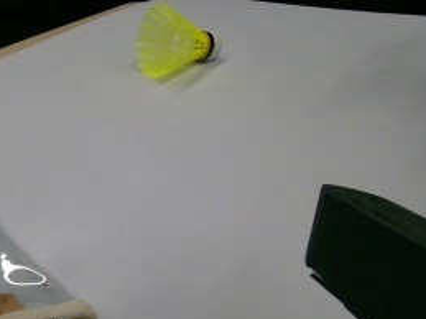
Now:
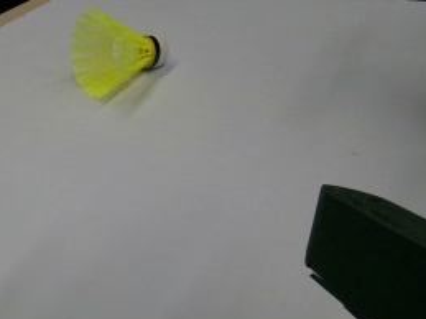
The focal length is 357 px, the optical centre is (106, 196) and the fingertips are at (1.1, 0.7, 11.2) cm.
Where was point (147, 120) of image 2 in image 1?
[196, 97]
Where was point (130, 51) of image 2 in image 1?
[188, 43]
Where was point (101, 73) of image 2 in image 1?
[159, 60]
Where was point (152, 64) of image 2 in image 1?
[205, 56]
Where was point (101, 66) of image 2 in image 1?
[160, 55]
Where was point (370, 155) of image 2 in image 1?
[400, 136]
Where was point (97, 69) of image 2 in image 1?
[157, 57]
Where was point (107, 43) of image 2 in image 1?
[169, 35]
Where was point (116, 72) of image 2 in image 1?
[173, 59]
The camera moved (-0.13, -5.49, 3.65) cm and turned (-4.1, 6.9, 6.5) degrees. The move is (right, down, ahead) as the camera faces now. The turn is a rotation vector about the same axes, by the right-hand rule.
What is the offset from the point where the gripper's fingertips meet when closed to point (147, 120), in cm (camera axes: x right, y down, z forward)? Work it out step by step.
In image 1: (196, 97)
Lens distortion: small
Corrected for the turn = (196, 97) rotated by (4.1, -6.9, -6.5) degrees = (140, 64)
Disparity in y = 64 - 120 = -56 px
Pixels from centre = 64 - 196 = -132 px
Depth = (focal length · move down - pixels from centre · move ahead) / disparity = (357 · (-5.49) - (-132) · 3.65) / (-56) = (-1959.93 - (-481.8)) / (-56) = -1478.13 / (-56) = 26.4 cm
Right of the camera = (x - centre x) · depth / focal length = (147 - 106) · 26.4 / 357 = 3.0 cm
Down from the camera = (y - centre y) · depth / focal length = (120 - 196) · 26.4 / 357 = -5.6 cm
From the fingertips = (right, down, depth) - fingertips = (3.0, -5.6, 26.4) - (1.1, 0.7, 11.2) = (1.9, -6.3, 15.2) cm
If I closed now, would that point be between the fingertips? no
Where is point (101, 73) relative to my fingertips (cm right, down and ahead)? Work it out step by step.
In image 1: (159, 60)
Lens distortion: small
Corrected for the turn = (159, 60) rotated by (4.1, -6.9, -6.5) degrees = (99, 28)
Disparity in y = 28 - 73 = -45 px
Pixels from centre = 28 - 196 = -168 px
Depth = (focal length · move down - pixels from centre · move ahead) / disparity = (357 · (-5.49) - (-168) · 3.65) / (-45) = (-1959.93 - (-613.2)) / (-45) = -1346.73 / (-45) = 29.9 cm
Right of the camera = (x - centre x) · depth / focal length = (101 - 106) · 29.9 / 357 = -0.4 cm
Down from the camera = (y - centre y) · depth / focal length = (73 - 196) · 29.9 / 357 = -10.3 cm
From the fingertips = (right, down, depth) - fingertips = (-0.4, -10.3, 29.9) - (1.1, 0.7, 11.2) = (-1.5, -11.0, 18.7) cm
If I closed now, would that point be between the fingertips? no
